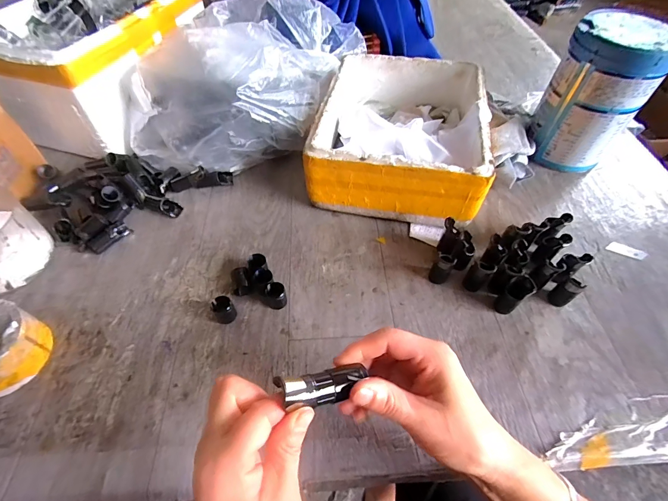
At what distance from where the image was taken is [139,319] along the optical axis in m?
0.393

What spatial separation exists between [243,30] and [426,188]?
0.329 m

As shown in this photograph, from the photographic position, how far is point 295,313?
0.400 m

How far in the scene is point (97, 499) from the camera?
294 millimetres

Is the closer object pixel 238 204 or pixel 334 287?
pixel 334 287

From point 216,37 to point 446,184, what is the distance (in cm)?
35.5

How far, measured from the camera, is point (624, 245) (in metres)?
0.461

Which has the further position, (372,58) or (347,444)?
(372,58)

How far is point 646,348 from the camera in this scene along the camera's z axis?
1.244 ft

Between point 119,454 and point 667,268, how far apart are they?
0.661 m

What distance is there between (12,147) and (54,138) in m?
0.075

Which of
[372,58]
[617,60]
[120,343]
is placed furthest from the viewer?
[372,58]

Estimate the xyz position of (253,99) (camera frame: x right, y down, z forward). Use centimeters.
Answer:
(-11.0, -20.6, 46.2)

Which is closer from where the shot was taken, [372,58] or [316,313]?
[316,313]

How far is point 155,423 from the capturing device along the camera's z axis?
328mm

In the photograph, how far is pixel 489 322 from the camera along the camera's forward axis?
39.5 cm

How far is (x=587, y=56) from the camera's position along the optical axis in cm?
43.9

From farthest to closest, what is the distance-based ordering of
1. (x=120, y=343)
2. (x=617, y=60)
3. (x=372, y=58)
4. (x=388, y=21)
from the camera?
(x=388, y=21)
(x=372, y=58)
(x=617, y=60)
(x=120, y=343)

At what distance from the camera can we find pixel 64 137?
528 mm

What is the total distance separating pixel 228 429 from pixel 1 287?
38.4cm

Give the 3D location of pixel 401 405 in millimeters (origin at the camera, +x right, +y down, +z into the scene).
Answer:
(46, 105, 230)

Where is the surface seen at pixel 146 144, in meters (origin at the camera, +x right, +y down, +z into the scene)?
(-0.286, -0.161, 0.516)

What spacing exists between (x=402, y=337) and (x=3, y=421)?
1.290 ft
